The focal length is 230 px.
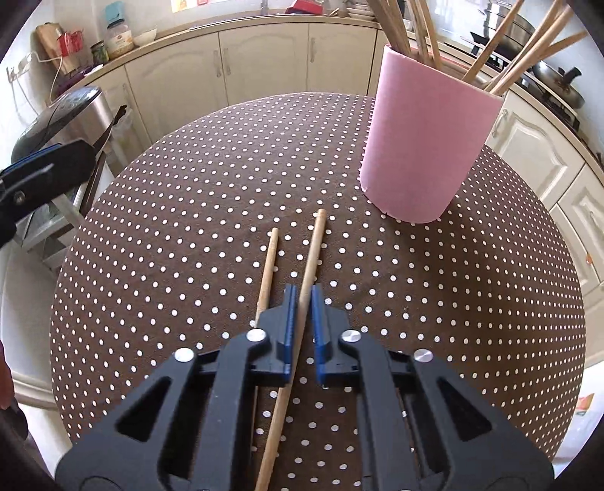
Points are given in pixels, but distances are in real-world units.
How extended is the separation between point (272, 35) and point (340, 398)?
1.106 metres

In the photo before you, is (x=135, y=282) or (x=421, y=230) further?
(x=421, y=230)

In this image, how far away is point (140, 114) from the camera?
2.274ft

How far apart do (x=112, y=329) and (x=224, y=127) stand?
0.200 m

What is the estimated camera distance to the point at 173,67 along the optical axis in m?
0.622

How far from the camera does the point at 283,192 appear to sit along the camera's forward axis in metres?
0.159

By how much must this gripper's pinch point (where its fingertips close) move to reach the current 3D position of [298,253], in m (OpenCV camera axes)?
(-0.004, -0.026, 0.005)

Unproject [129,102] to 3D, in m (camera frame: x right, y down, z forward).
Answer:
(-0.693, -0.528, 0.621)

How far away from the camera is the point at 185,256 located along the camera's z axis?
13.0 centimetres

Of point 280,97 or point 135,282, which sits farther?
point 280,97

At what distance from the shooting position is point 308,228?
14.4cm

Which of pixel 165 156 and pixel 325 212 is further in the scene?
pixel 165 156

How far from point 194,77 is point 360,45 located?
81.4cm

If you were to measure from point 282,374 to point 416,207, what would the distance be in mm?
124

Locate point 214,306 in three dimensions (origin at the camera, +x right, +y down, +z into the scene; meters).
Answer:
(-0.048, 0.038, 0.115)

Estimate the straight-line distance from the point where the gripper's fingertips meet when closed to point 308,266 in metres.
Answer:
0.020

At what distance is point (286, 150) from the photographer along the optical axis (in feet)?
0.606

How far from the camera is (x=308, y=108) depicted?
227 mm

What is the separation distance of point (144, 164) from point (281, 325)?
7.77 inches

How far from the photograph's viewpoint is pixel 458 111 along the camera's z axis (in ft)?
0.259

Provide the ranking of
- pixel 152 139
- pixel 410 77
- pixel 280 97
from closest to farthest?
1. pixel 410 77
2. pixel 280 97
3. pixel 152 139

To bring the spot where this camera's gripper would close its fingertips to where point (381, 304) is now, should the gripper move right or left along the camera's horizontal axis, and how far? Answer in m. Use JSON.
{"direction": "right", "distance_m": 0.041}

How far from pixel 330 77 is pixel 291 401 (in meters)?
1.262

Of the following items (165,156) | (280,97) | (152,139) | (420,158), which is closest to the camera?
(420,158)

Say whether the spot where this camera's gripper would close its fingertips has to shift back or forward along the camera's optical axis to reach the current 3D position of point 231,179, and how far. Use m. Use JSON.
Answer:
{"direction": "forward", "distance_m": 0.036}

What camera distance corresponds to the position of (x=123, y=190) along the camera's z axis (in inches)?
6.34

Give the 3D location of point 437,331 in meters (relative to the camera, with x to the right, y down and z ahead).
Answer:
(0.075, 0.054, 0.108)
